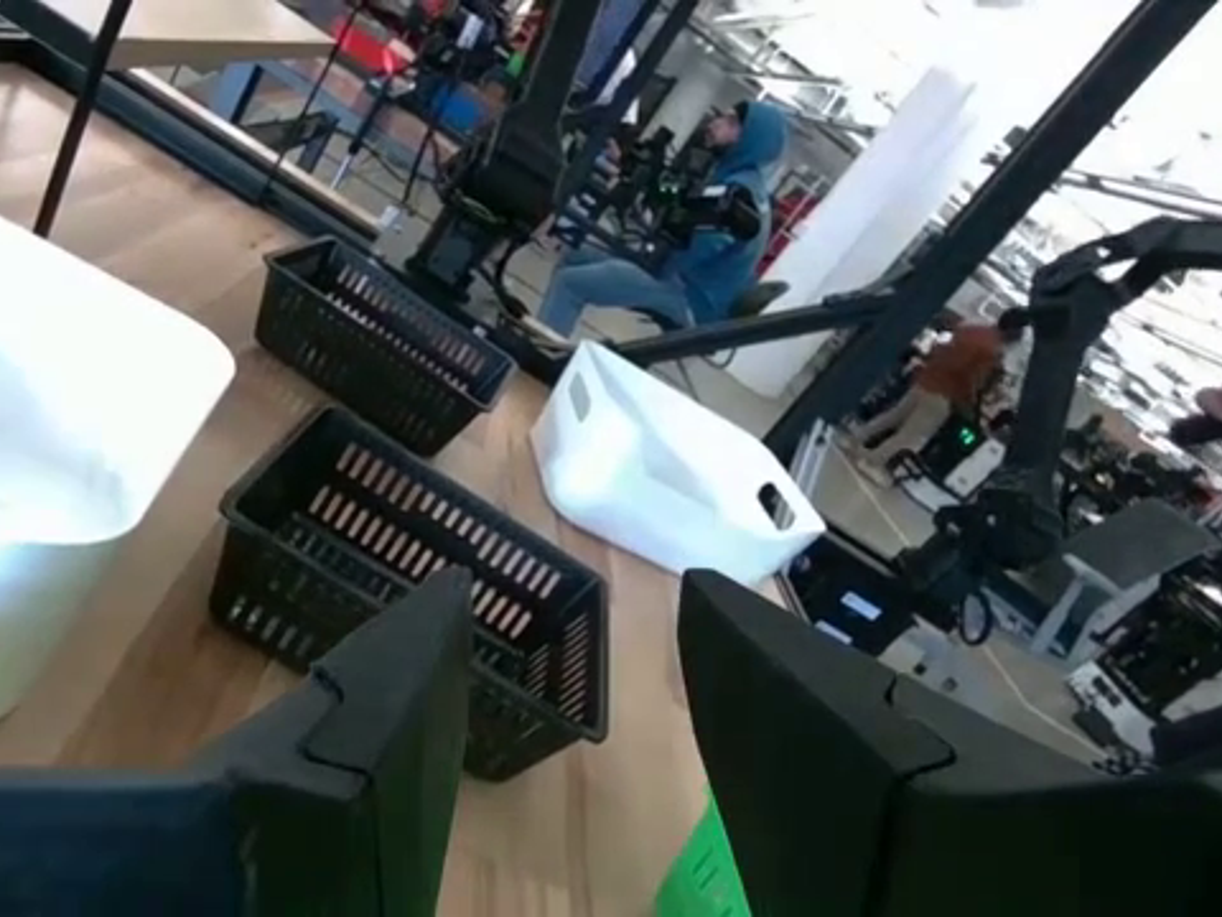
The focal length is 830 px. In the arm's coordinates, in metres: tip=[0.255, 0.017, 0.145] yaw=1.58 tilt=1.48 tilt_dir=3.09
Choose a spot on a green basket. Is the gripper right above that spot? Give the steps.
Green basket: pixel (693, 877)
Going straight down, the gripper lands: below the image
Offset right in the image ≈ 0.154 m
Offset up in the image ≈ 0.114 m
Image right, in the arm's axes = (cos(yaw), sin(yaw)) = (cos(1.58), sin(1.58)) = (-0.009, 1.000)
Image up, in the arm's axes = (-sin(yaw), cos(yaw)) = (-1.000, -0.009)
Move = offset right · image right + offset up · image up = 0.154 · (-0.009, 1.000) + 0.114 · (-1.000, -0.009) = (-0.115, 0.153) m
Target = tip + move = (0.255, 0.017) + (-0.115, 0.153) = (0.140, 0.170) m
Length of the move = √((-0.115)² + 0.153²) = 0.191 m
Lined up (within 0.02 m)? 0.191 ≥ 0.02, so no
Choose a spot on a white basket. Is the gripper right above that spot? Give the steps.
White basket: pixel (642, 487)
Going straight down, the gripper lands: below the image
Offset right in the image ≈ 0.163 m
Offset up in the image ≈ 0.397 m
Image right, in the arm's axes = (cos(yaw), sin(yaw)) = (cos(1.58), sin(1.58)) = (-0.009, 1.000)
Image up, in the arm's axes = (-sin(yaw), cos(yaw)) = (-1.000, -0.009)
Move = offset right · image right + offset up · image up = 0.163 · (-0.009, 1.000) + 0.397 · (-1.000, -0.009) = (-0.398, 0.159) m
Target = tip + move = (0.255, 0.017) + (-0.398, 0.159) = (-0.143, 0.176) m
Length of the move = √((-0.398)² + 0.159²) = 0.429 m
Lined up (within 0.02 m)? 0.429 ≥ 0.02, so no
